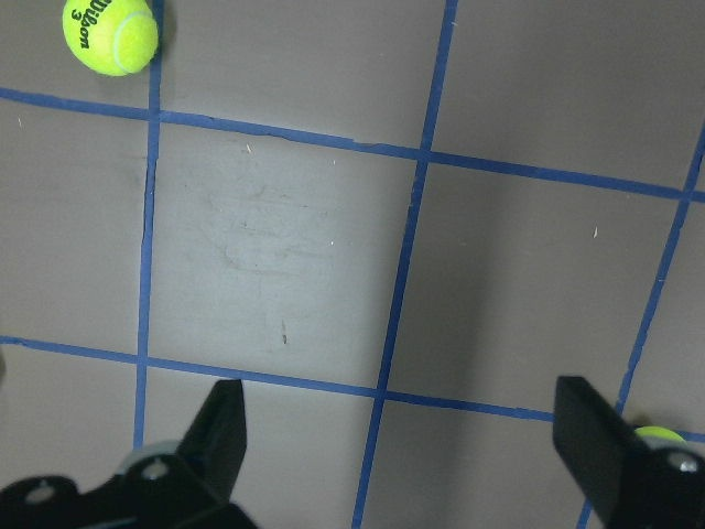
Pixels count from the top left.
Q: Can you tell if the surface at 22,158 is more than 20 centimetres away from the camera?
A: Yes.
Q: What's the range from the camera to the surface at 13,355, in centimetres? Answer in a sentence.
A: The camera sees the surface at 13,355 at a depth of 51.1 centimetres.
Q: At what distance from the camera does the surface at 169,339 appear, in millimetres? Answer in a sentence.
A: The surface at 169,339 lies at roughly 506 millimetres from the camera.
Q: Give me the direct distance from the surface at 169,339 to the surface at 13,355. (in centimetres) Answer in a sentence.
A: A straight line from the surface at 169,339 to the surface at 13,355 would be 15.9 centimetres long.
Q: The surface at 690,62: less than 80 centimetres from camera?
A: Yes.
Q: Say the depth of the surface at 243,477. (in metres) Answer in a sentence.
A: Looking through the camera, the surface at 243,477 is about 0.536 metres away.
